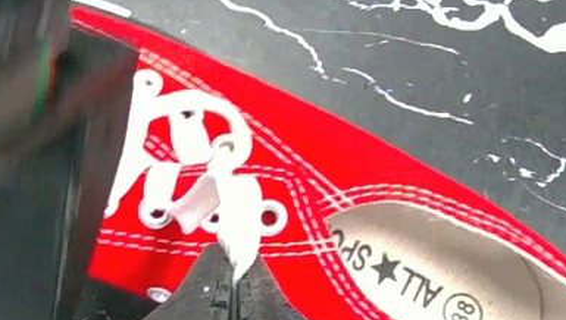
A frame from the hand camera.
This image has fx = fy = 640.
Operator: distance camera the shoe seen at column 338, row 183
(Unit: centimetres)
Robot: 17.5cm.
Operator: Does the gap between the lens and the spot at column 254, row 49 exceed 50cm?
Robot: No
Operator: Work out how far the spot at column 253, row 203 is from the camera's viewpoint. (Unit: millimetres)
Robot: Approximately 172mm.
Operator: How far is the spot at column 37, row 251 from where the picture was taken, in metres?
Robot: Close to 0.106m.
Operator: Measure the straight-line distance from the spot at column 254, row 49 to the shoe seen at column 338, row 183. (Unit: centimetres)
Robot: approx 9.0cm
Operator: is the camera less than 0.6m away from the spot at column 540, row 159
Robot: Yes
